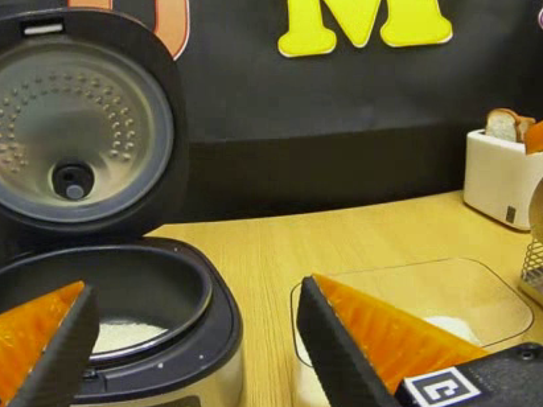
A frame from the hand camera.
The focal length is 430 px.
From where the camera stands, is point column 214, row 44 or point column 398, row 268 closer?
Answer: Point column 398, row 268 is closest.
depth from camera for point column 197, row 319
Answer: The depth is 259 mm.
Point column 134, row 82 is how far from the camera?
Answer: Close to 302 mm.
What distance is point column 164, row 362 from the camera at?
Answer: Approximately 225 mm.
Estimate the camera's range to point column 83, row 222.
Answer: Close to 352 mm.
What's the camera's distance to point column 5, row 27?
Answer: Close to 226 mm.
